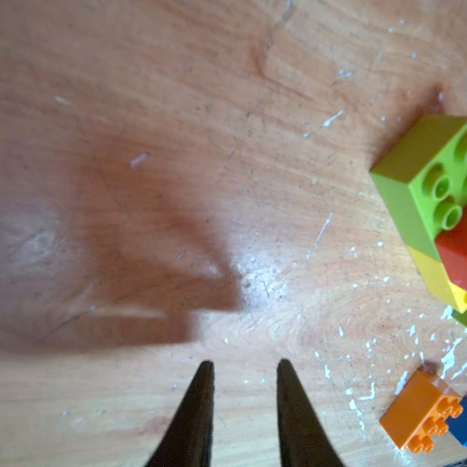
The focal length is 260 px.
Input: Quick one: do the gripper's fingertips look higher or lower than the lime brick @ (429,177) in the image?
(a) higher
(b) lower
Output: b
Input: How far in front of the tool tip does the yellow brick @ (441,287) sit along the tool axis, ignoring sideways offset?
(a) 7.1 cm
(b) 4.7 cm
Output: b
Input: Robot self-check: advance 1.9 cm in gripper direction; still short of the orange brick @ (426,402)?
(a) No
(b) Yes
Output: b
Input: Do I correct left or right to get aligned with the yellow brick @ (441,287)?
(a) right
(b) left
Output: a
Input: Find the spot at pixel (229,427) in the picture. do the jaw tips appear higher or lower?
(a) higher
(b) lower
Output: a
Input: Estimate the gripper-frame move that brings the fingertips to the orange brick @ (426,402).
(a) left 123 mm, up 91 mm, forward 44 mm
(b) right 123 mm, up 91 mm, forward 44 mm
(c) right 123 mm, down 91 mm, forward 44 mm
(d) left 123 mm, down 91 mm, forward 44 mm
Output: c
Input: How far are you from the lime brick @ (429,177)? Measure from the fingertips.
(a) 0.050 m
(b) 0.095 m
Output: b
